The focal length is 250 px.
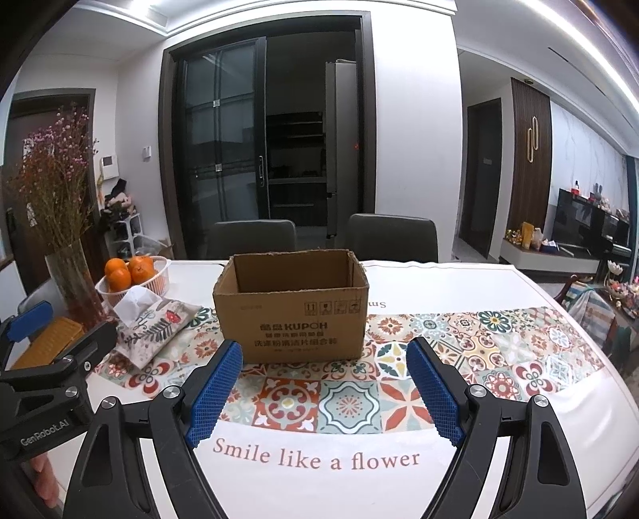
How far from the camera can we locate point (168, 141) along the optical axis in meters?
1.389

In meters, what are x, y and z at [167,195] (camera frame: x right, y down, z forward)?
(-1.189, -0.603, 1.532)

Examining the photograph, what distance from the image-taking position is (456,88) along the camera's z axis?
108.8 centimetres

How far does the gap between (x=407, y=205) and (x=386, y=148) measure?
39.2 centimetres

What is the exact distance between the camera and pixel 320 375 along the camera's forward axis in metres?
0.384

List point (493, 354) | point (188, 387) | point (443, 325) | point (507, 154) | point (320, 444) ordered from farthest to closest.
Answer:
point (507, 154)
point (443, 325)
point (493, 354)
point (320, 444)
point (188, 387)

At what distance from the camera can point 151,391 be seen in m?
0.317

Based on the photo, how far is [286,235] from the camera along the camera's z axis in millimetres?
859

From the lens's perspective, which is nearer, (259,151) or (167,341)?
(167,341)

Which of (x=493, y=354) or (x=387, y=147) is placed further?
(x=387, y=147)

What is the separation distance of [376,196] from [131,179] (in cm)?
193.6

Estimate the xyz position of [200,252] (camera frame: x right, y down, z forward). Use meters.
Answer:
(-1.027, -0.192, 1.879)

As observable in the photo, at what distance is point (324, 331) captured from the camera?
0.374 metres

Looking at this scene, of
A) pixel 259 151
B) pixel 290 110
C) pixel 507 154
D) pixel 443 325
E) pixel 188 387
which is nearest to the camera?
pixel 188 387

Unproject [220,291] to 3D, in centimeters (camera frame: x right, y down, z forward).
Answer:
(-16.1, 2.5, 36.2)

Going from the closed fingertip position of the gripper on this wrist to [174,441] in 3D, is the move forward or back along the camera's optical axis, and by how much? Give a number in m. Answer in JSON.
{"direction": "back", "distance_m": 0.078}

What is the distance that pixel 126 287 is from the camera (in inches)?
19.30

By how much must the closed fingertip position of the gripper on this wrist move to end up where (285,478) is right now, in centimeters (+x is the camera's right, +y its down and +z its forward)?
(-4.7, 21.2, 9.3)

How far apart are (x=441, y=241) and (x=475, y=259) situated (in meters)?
1.515

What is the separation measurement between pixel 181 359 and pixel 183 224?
5.604 feet

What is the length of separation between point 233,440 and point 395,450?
0.715ft

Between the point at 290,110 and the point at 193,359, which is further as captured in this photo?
the point at 290,110

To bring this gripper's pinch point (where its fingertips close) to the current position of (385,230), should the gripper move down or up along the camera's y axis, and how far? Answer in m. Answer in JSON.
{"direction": "up", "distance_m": 0.211}

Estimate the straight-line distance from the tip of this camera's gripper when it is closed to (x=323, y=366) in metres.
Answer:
0.299

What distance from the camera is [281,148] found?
10.279 ft

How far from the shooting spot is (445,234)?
5.109 ft

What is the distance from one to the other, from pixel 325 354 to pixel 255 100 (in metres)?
1.660
